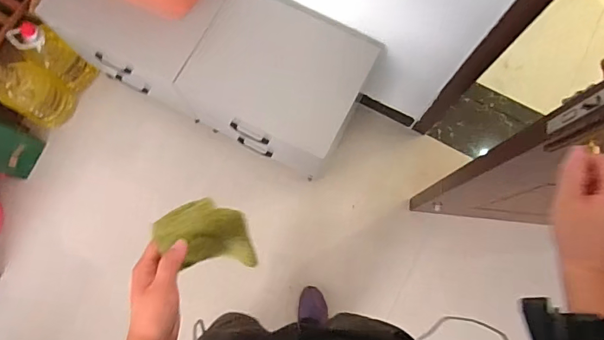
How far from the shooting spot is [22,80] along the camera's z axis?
4.693 ft

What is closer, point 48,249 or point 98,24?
point 98,24

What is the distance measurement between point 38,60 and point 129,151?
454mm

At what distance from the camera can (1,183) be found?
5.026 feet

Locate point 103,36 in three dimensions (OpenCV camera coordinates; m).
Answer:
(-0.645, -0.434, 1.397)

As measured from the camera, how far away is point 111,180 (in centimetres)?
173.8

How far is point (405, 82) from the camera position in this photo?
1561mm

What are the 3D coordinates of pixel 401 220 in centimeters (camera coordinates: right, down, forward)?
(36.6, 18.7, 158.4)

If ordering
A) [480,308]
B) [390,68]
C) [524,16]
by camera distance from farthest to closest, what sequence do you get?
[390,68] > [480,308] > [524,16]

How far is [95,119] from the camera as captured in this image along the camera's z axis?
1.683 metres

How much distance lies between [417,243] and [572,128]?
36.70 inches

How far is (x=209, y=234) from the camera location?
20.96 inches

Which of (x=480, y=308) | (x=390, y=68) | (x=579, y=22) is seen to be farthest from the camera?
(x=579, y=22)

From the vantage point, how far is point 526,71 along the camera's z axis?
1960mm

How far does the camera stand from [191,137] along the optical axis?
1.701 meters

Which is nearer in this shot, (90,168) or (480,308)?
(480,308)

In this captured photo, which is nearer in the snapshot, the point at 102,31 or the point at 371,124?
the point at 102,31

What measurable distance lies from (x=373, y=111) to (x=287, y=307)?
81.6 centimetres

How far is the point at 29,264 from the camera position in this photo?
1.643 meters

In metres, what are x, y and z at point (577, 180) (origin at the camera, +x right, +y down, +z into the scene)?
(0.295, 0.011, 0.462)

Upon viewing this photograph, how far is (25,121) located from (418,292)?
1514 mm

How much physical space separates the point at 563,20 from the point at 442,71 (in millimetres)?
787

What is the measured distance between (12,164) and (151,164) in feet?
1.560
